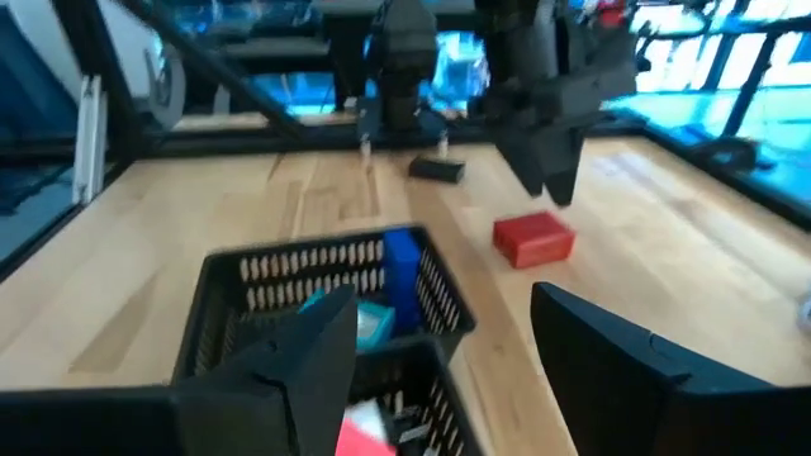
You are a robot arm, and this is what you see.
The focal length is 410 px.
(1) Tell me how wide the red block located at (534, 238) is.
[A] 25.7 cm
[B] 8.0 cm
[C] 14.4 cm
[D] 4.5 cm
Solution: [D]
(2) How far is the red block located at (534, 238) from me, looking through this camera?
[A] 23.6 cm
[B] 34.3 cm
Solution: [B]
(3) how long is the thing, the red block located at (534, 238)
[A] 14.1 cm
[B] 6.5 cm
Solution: [B]
